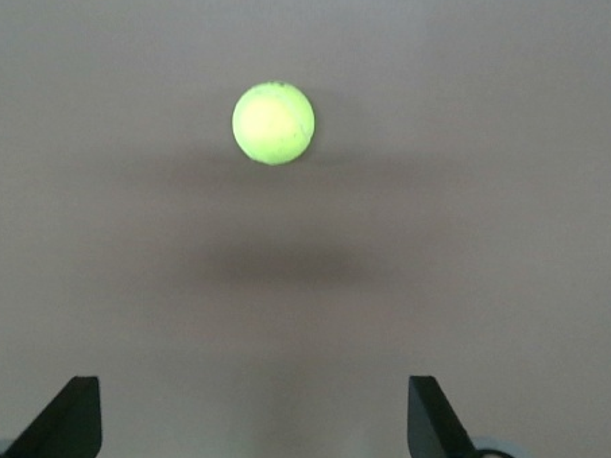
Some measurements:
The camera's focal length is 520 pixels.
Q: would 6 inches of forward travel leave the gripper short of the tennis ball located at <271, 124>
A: yes
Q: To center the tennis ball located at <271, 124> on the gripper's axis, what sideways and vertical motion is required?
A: left: 0.1 inches, up: 3.5 inches
